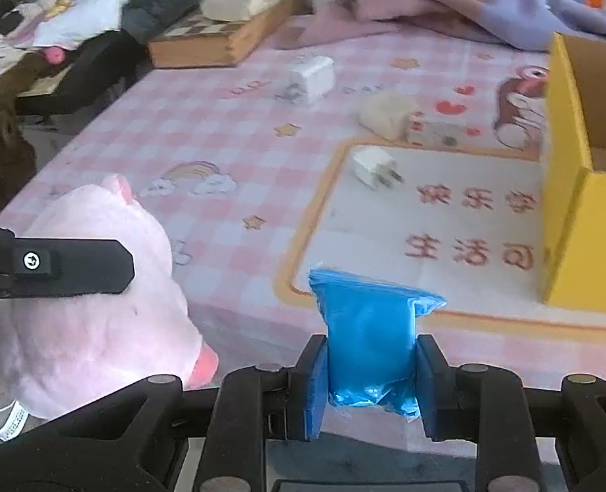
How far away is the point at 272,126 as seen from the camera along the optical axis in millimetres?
517

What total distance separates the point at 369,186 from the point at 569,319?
0.201 meters

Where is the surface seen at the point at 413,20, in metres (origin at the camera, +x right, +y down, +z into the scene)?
(0.159, -0.338, 0.665)

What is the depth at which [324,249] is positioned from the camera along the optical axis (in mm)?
378

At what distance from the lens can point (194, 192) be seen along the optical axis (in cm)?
45.5

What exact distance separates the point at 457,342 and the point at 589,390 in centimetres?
23.3

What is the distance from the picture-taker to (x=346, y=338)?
0.132 meters

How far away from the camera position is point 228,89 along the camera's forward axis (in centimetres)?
59.8

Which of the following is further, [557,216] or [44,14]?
[44,14]

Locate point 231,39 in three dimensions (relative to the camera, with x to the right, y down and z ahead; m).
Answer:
(-0.103, -0.278, 0.623)

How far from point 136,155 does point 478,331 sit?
1.323 feet

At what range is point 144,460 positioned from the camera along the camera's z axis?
6.6cm

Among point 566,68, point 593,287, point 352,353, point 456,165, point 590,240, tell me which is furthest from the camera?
point 456,165

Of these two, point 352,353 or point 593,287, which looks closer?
point 352,353

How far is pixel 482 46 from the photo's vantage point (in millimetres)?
604

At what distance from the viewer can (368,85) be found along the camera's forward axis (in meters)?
0.555

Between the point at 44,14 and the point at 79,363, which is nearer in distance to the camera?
the point at 79,363

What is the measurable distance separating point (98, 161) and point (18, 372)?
17.17 inches

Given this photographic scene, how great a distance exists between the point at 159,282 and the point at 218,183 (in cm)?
30.1

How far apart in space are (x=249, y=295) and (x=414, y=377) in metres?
0.243

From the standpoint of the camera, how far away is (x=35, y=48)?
0.760 m

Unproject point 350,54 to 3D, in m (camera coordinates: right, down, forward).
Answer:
(0.059, -0.259, 0.626)

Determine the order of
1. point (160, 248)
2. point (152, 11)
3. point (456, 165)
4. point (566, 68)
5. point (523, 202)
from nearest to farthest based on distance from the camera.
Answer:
point (160, 248), point (566, 68), point (523, 202), point (456, 165), point (152, 11)
